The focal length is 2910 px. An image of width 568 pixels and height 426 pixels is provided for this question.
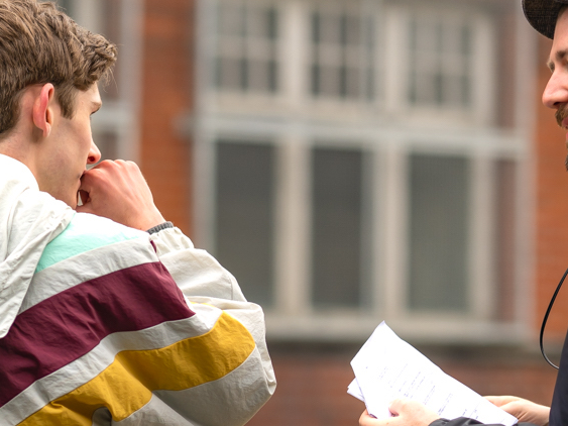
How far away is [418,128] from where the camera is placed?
2317cm

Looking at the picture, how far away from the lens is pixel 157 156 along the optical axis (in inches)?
863

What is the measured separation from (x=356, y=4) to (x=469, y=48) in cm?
123

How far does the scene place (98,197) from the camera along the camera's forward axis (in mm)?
4519

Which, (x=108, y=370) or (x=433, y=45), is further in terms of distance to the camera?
(x=433, y=45)

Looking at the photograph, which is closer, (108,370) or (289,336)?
(108,370)

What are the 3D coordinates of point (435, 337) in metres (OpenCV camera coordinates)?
(1.20, 0.99, 23.12)

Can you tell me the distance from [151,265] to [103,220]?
10cm

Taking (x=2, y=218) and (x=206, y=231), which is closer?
(x=2, y=218)

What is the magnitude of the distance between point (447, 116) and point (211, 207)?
8.50 ft

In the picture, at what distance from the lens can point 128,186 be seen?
178 inches

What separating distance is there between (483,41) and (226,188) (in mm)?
2923

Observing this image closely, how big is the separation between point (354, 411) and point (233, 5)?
129 inches

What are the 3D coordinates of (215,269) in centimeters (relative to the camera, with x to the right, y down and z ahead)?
(-10, 8, 435)

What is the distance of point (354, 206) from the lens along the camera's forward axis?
22.9 m

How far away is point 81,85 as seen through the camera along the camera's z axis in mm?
4333

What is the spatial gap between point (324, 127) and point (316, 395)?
6.81 feet

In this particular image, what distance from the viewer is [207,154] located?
2186 centimetres

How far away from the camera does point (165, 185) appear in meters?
21.9

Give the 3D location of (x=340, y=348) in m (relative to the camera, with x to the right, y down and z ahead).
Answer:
(0.44, 1.05, 22.62)

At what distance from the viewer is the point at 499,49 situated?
23.8 m
